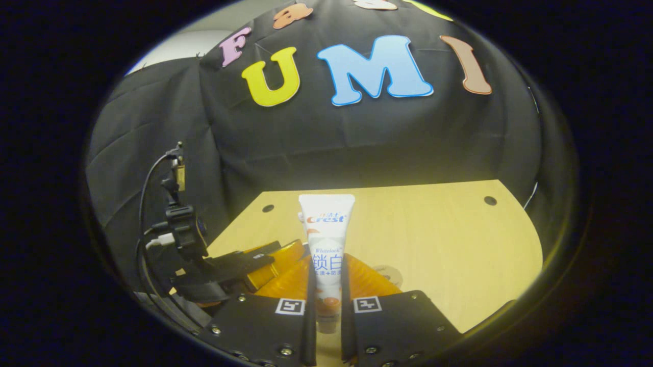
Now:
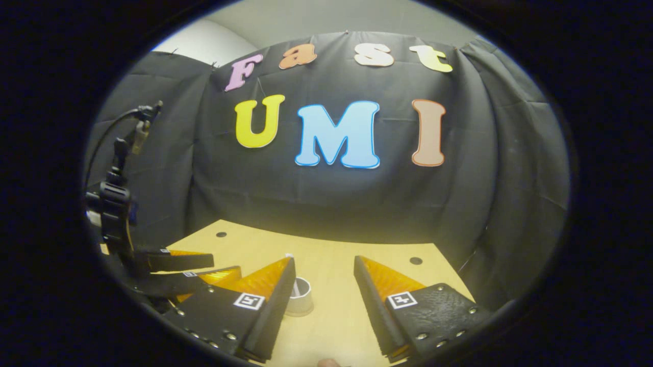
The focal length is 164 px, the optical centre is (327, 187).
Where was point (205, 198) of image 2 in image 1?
[240, 174]
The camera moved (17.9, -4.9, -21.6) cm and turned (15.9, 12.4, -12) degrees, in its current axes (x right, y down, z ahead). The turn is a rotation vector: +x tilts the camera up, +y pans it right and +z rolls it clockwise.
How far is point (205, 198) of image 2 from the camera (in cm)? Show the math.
In image 1: (240, 174)
Lens distortion: too large to triangulate
Depth: about 93.2 cm
